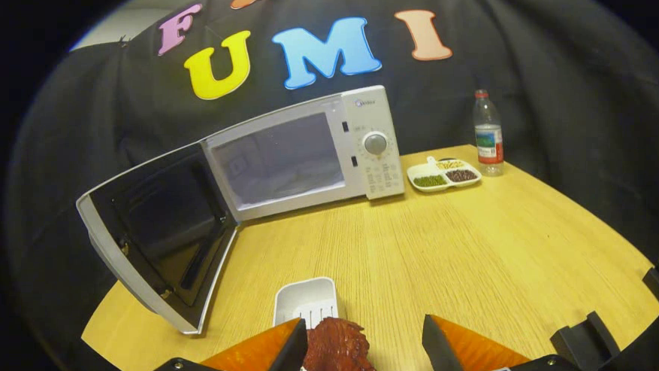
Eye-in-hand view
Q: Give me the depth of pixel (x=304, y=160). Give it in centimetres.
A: Around 53.1 centimetres
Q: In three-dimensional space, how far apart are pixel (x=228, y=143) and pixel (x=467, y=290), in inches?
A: Around 20.1 inches
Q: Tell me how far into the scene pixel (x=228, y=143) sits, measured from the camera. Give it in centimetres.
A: Around 48.7 centimetres
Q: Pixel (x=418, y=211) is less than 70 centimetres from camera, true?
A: Yes
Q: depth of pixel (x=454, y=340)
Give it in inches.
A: Around 3.3 inches
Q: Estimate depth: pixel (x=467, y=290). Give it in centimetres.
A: Around 21.1 centimetres
